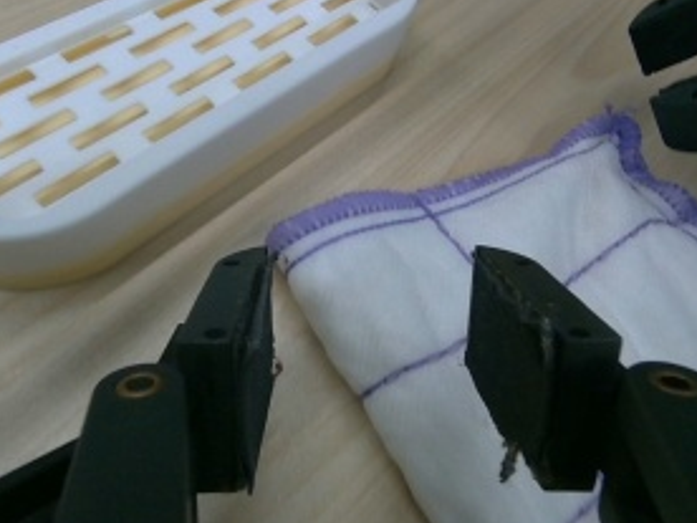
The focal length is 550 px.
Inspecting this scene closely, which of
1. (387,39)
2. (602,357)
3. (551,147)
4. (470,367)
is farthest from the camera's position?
(551,147)

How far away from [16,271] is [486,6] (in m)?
0.197

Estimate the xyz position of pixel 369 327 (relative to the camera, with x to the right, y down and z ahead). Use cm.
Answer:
(0.5, 1.6, 13.5)

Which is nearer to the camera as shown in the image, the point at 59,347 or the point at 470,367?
the point at 470,367

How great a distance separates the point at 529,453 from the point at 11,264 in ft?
0.355

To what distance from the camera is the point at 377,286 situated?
13.9 cm

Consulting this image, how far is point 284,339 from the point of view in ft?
0.448

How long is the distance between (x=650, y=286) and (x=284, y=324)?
10.7 cm

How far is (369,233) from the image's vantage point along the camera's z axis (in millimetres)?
147

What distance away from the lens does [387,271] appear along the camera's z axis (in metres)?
0.142

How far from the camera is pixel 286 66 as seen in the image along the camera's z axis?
14.9cm

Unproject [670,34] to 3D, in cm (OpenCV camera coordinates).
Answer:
(10.3, -7.3, 17.7)

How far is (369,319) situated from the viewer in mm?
136

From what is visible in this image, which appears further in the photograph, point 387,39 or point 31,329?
point 387,39

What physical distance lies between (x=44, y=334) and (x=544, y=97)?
0.593 feet

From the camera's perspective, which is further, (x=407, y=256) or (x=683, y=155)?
(x=683, y=155)

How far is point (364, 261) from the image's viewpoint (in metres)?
0.142

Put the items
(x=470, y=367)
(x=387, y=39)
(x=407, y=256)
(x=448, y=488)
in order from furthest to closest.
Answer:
1. (x=387, y=39)
2. (x=407, y=256)
3. (x=448, y=488)
4. (x=470, y=367)

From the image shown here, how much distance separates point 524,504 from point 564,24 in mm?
197

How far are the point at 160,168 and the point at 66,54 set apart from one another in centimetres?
5.5

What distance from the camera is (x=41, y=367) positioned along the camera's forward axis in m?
0.120

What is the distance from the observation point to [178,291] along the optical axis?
136 millimetres

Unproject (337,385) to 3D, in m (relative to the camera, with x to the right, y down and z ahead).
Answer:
(-0.003, 0.030, 0.134)
